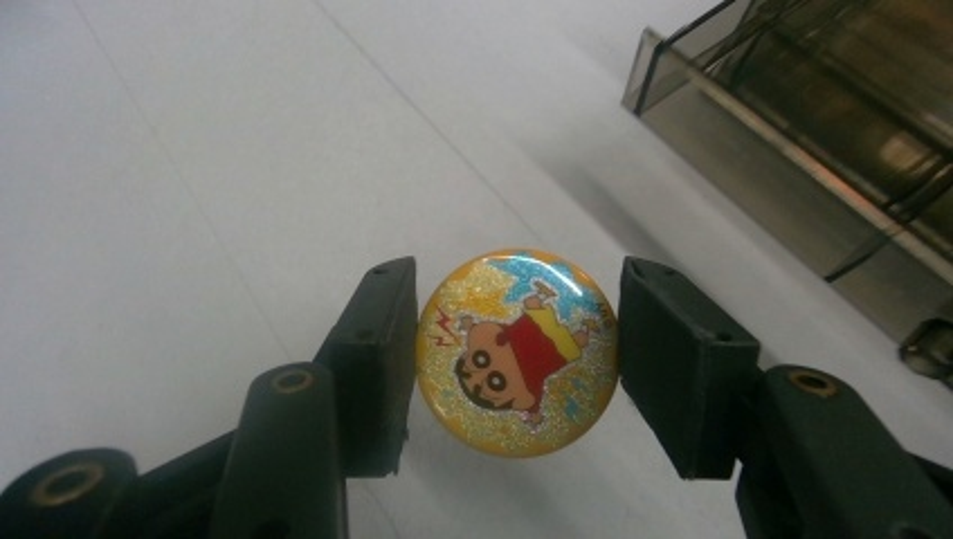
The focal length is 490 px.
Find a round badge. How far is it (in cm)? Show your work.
Pixel: (518, 369)
Edge pixels: (516, 250), (516, 454)
Apparent size = 454 - 250 = 204 px
Actual size: about 3.5 cm
Distance = focal length * actual size / apparent size = 490 * 3.5 / 204 = 8.4 cm
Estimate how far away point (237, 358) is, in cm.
15.8
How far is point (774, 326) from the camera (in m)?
0.161
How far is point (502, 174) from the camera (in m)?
0.187
